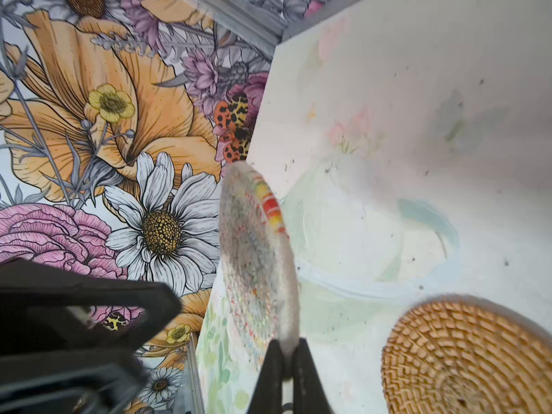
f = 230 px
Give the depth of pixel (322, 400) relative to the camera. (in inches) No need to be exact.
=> 2 inches.
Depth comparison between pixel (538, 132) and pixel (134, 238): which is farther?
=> Pixel (134, 238).
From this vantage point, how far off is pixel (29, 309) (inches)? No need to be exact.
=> 4 inches.
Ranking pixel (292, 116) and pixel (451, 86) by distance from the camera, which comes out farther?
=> Pixel (292, 116).
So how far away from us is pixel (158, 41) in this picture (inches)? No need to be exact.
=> 18 inches.
